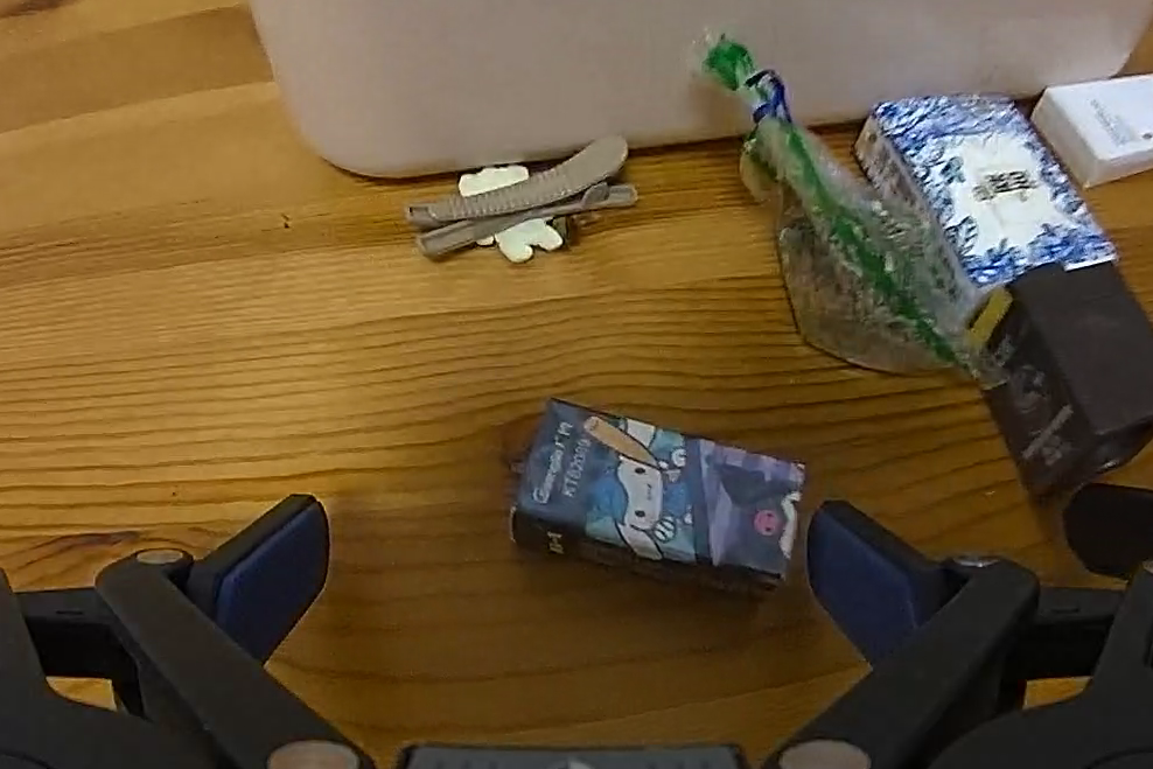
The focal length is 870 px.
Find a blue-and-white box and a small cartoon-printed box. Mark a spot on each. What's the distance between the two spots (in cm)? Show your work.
Blue-and-white box: at (962, 159), depth ~ 19.9 cm
Small cartoon-printed box: at (617, 490), depth ~ 14.7 cm
Offset across the image ~ 11.1 cm
Depth offset = 19.9 - 14.7 = 5.2 cm
Total distance = sqrt(offset across the image**2 + depth offset**2) = sqrt(11.1**2 + 5.2**2) = 12.3 cm
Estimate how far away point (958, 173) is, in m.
0.20
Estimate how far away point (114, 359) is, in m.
0.19
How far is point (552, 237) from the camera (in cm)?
20.8
